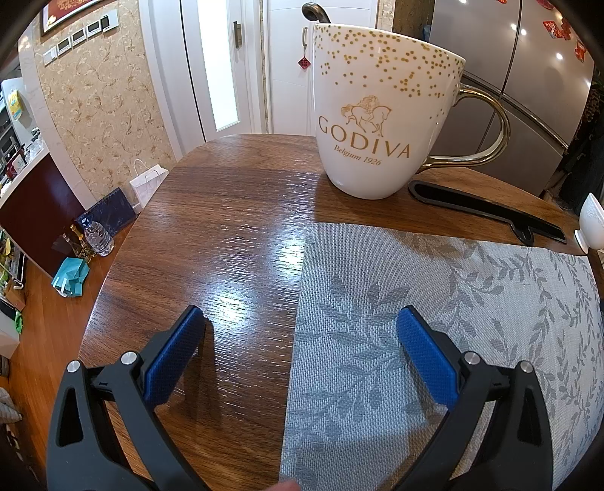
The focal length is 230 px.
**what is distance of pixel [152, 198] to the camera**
6.2 inches.

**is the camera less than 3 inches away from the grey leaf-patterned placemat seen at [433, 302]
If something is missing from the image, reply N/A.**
Nope.

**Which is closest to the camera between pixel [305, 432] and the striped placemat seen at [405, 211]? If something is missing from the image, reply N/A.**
N/A

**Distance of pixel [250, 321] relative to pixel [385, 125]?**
4.5 inches.

